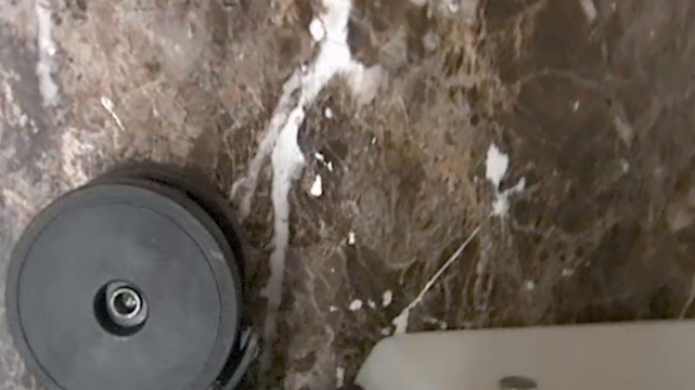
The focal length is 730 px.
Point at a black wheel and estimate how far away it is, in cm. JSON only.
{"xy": [123, 295], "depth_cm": 18.9}
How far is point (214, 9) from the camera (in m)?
0.203
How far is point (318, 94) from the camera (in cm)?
21.4
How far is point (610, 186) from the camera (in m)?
0.237
